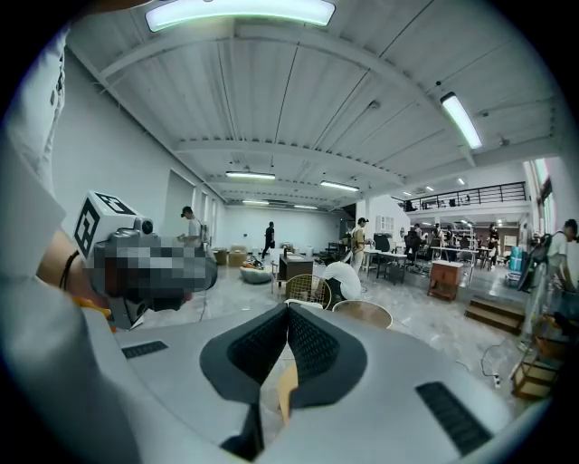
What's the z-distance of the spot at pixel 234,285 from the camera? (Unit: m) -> 2.77 m.
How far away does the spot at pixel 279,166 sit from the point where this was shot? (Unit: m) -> 3.18 m.
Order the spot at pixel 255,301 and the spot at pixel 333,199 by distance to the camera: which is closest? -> The spot at pixel 255,301.
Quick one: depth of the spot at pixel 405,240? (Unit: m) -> 3.42 m.
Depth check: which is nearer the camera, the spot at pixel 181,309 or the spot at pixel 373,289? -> The spot at pixel 181,309.
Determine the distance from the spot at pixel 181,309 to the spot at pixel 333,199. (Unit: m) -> 5.45 m.
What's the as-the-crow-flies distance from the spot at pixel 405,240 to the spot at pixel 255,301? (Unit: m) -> 4.41 m.
